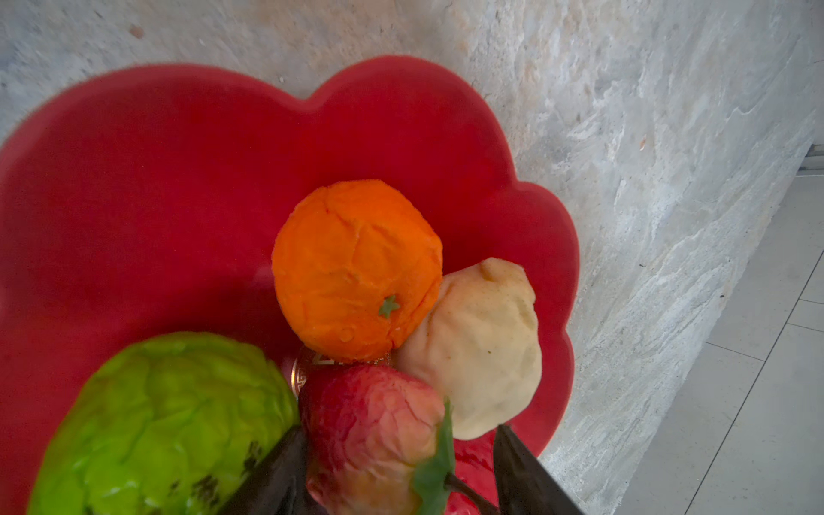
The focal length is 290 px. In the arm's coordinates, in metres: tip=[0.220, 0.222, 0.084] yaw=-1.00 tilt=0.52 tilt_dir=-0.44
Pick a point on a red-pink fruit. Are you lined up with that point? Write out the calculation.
Red-pink fruit: pixel (370, 412)
Where the gripper would land: (402, 435)
Offset right in the image ≈ -0.011 m
Offset up in the image ≈ 0.011 m
Image right, in the arm's axes = (cos(yaw), sin(yaw)) = (cos(-1.00), sin(-1.00)) = (0.540, -0.841)
Image up, in the arm's axes = (-sin(yaw), cos(yaw)) = (0.841, 0.540)
Move = offset right × image right + offset up × image up = -0.011 × (0.540, -0.841) + 0.011 × (0.841, 0.540) = (0.003, 0.015) m
Goal = tip + move = (0.220, 0.222) + (0.003, 0.015) = (0.223, 0.237) m
Length of the move = √(0.003² + 0.015²) = 0.015 m
Lined up (within 0.02 m)? 0.015 < 0.02, so yes
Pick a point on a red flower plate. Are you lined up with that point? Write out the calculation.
Red flower plate: pixel (159, 172)
Where the gripper would land: (402, 435)
Offset right in the image ≈ -0.064 m
Offset up in the image ≈ 0.078 m
Image right, in the arm's axes = (cos(yaw), sin(yaw)) = (cos(-1.00), sin(-1.00)) = (0.540, -0.841)
Image up, in the arm's axes = (-sin(yaw), cos(yaw)) = (0.841, 0.540)
Move = offset right × image right + offset up × image up = -0.064 × (0.540, -0.841) + 0.078 × (0.841, 0.540) = (0.031, 0.096) m
Goal = tip + move = (0.220, 0.222) + (0.031, 0.096) = (0.251, 0.318) m
Length of the move = √(0.031² + 0.096²) = 0.101 m
Lined up (within 0.02 m)? 0.101 ≥ 0.02, so no
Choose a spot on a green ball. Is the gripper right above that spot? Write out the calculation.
Green ball: pixel (173, 422)
Where the gripper would land: (402, 435)
Offset right in the image ≈ -0.060 m
Offset up in the image ≈ 0.021 m
Image right, in the arm's axes = (cos(yaw), sin(yaw)) = (cos(-1.00), sin(-1.00)) = (0.540, -0.841)
Image up, in the arm's axes = (-sin(yaw), cos(yaw)) = (0.841, 0.540)
Move = offset right × image right + offset up × image up = -0.060 × (0.540, -0.841) + 0.021 × (0.841, 0.540) = (-0.015, 0.062) m
Goal = tip + move = (0.220, 0.222) + (-0.015, 0.062) = (0.205, 0.284) m
Length of the move = √((-0.015)² + 0.062²) = 0.064 m
Lined up (within 0.02 m)? 0.064 ≥ 0.02, so no
